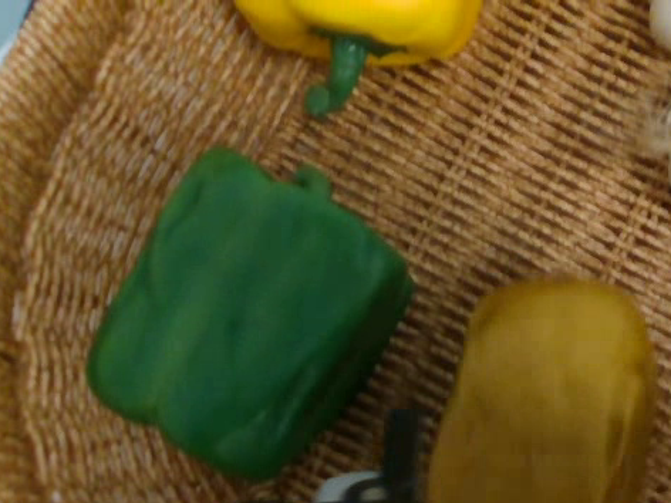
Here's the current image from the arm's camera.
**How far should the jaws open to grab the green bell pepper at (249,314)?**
Around 6.9cm.

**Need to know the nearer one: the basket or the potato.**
The potato.

